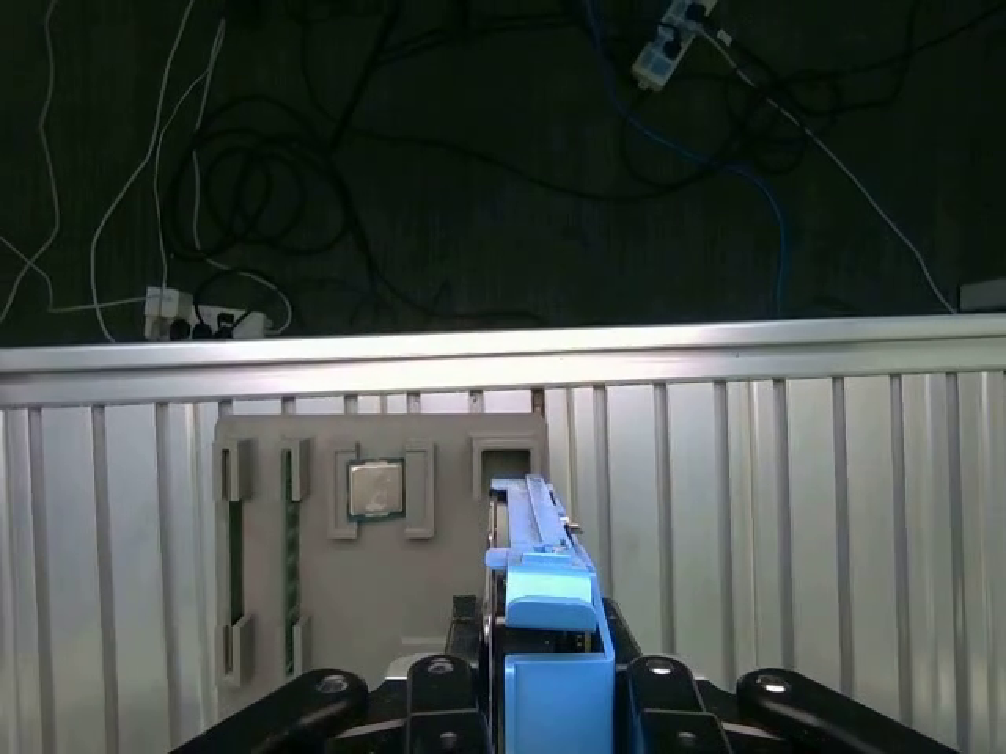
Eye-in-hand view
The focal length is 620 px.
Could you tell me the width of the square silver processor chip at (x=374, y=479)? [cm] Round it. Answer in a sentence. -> For the square silver processor chip at (x=374, y=479), the width is 3 centimeters.
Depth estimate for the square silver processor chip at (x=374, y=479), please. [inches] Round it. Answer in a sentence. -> From where the picture was taken, the square silver processor chip at (x=374, y=479) is about 15 inches away.
